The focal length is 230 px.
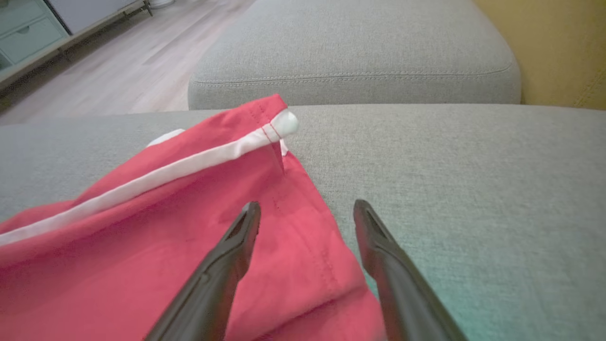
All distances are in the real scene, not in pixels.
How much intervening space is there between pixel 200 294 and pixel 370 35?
0.42m

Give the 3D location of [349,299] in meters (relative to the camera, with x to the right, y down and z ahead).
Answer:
(0.021, 0.049, 0.104)

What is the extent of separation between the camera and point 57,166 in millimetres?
212

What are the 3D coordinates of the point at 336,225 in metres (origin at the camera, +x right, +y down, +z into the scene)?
(0.019, 0.020, 0.131)

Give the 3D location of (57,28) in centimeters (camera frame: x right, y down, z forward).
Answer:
(-173.2, -113.7, 151.3)

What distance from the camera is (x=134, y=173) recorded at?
117 millimetres

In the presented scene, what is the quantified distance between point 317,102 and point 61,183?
0.32 metres

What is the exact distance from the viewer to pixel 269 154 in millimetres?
129

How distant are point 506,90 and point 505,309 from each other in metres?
0.36

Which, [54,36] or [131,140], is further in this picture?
[54,36]

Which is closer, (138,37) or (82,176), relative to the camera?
(82,176)

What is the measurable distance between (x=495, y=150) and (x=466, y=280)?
10.6cm

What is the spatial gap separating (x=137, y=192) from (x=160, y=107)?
1.16m

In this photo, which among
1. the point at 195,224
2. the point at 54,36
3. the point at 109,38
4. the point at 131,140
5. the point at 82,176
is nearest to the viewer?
the point at 195,224

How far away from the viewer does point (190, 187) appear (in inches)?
4.94

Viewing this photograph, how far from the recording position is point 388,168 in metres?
0.16

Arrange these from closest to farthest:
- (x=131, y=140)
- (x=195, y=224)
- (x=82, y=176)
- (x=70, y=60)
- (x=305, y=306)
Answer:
(x=305, y=306)
(x=195, y=224)
(x=82, y=176)
(x=131, y=140)
(x=70, y=60)

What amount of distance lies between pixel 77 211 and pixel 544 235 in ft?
0.78

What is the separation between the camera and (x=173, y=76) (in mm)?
1249

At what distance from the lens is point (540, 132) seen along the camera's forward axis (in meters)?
0.17

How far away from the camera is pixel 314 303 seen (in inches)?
4.00

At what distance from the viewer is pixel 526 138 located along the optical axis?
6.66 inches
